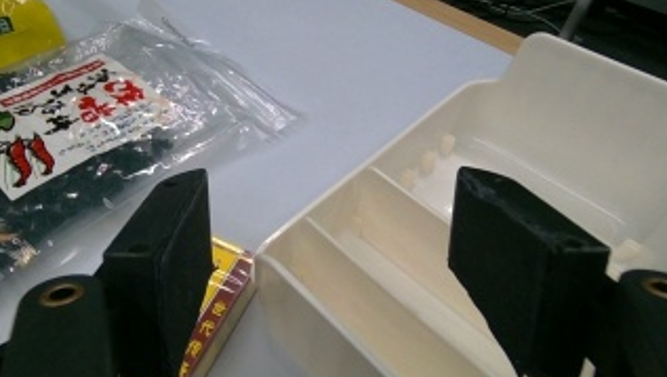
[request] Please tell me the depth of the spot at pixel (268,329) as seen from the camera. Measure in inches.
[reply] approximately 9.5 inches
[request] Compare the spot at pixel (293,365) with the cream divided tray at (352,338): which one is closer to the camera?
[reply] the cream divided tray at (352,338)
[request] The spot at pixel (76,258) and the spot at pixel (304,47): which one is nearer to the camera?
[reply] the spot at pixel (76,258)
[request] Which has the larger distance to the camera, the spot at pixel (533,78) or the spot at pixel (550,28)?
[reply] the spot at pixel (550,28)
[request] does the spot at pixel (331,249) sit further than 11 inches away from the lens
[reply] no
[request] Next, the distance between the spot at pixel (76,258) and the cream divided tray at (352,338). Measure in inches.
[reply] approximately 7.2 inches
